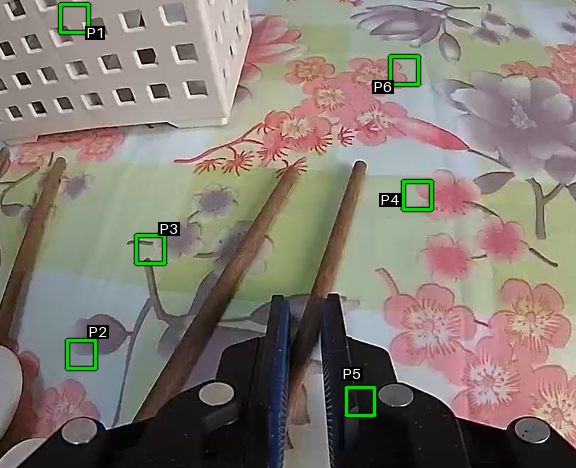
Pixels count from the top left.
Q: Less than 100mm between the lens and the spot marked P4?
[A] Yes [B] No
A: [B] No
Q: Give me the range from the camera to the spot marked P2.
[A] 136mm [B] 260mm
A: [A] 136mm
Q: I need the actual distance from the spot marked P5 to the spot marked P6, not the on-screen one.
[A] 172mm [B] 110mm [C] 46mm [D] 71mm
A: [A] 172mm
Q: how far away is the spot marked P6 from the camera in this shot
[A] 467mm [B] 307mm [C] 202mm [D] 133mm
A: [C] 202mm
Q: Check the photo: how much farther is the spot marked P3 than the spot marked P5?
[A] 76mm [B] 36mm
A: [A] 76mm
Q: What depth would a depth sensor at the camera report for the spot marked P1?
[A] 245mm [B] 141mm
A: [B] 141mm
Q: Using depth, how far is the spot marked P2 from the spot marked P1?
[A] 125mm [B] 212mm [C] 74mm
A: [A] 125mm
